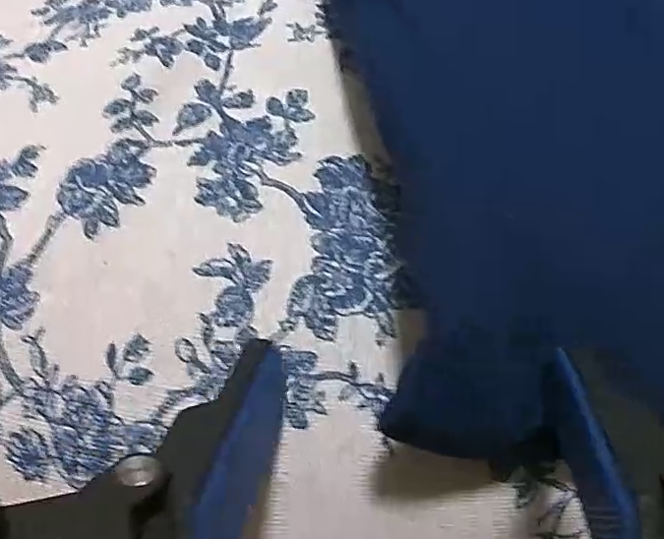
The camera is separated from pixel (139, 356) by 13 cm.
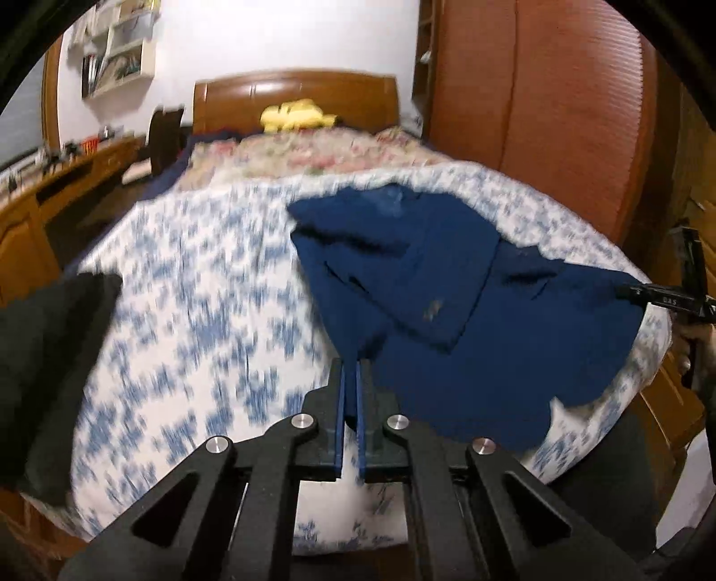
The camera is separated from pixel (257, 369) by 26 cm.
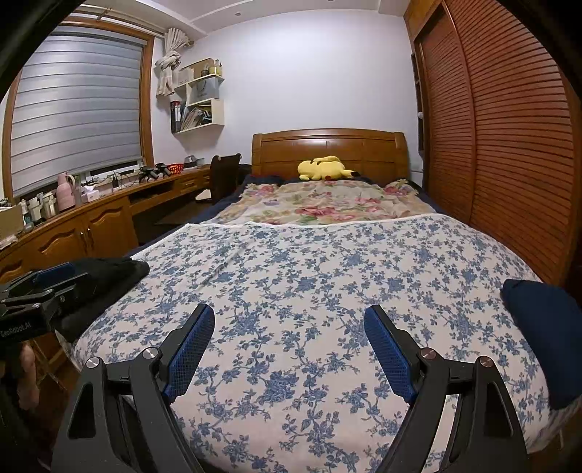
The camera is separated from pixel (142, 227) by 143 cm.
